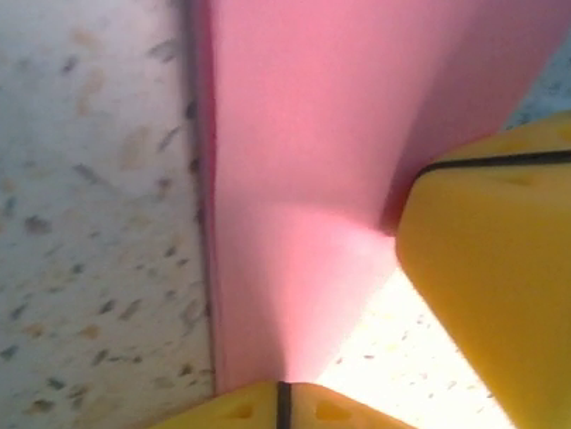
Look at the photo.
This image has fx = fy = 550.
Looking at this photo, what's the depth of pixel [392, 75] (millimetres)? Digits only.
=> 82
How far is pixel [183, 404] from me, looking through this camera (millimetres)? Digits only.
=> 82
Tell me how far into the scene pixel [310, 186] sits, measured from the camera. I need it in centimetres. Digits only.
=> 8.0
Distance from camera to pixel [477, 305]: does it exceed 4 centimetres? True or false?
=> true
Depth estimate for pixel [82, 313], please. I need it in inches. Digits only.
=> 2.6
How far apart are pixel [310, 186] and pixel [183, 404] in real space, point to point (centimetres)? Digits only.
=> 3.7
